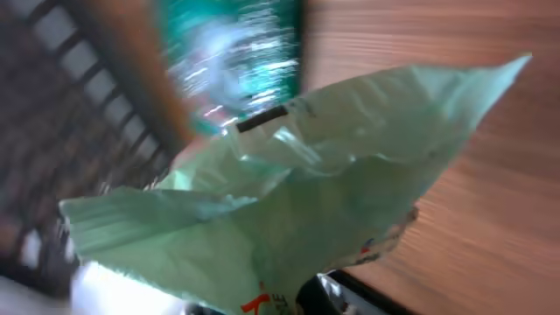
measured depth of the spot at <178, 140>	18.5 inches
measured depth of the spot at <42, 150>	12.5 inches
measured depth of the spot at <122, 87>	14.6 inches
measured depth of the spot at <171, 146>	18.1 inches
